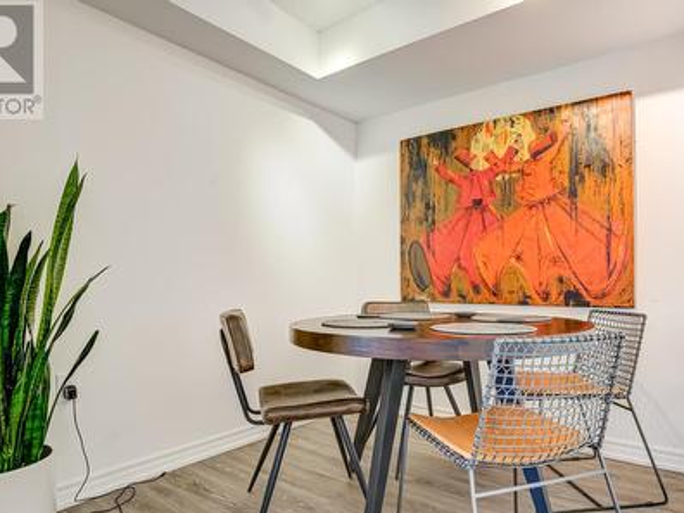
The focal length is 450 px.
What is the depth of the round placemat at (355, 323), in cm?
199.6
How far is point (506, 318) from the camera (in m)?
2.168
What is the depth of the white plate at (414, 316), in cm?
230.1
